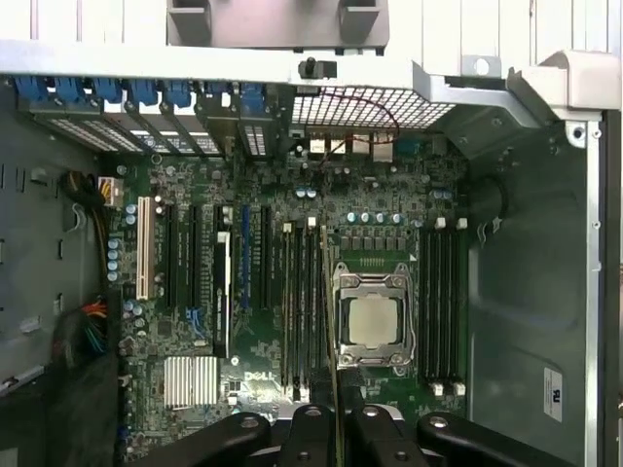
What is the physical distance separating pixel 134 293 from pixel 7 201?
13.1 cm

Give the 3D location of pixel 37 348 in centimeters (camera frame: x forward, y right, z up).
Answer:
(24.5, -17.6, -7.1)

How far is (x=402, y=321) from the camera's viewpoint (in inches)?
13.57

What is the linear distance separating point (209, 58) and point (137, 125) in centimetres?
8.9

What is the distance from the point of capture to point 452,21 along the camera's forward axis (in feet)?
1.243

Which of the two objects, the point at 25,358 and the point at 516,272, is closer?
the point at 25,358

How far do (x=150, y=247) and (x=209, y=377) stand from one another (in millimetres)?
122

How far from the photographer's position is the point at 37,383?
0.230m

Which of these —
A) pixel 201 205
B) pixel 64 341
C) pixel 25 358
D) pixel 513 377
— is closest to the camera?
pixel 25 358

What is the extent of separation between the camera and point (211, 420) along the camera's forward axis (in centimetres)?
33.7

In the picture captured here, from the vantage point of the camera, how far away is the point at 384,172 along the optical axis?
1.154 feet

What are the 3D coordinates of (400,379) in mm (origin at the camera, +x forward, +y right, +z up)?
(350, 81, -129)

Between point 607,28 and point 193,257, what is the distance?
472 millimetres

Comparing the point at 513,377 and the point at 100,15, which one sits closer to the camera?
the point at 513,377

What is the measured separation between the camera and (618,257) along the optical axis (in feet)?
0.682

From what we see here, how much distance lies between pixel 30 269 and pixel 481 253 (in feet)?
1.138

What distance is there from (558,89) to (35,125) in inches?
12.24

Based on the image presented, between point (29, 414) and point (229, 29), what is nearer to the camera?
point (29, 414)

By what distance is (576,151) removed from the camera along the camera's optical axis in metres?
0.222

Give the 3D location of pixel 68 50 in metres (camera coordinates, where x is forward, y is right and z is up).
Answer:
(0.184, -0.118, 0.091)

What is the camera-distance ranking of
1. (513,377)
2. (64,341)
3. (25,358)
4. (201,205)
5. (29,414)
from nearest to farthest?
(29,414) → (25,358) → (64,341) → (513,377) → (201,205)

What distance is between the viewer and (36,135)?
241 mm

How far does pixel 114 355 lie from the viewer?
0.993 feet
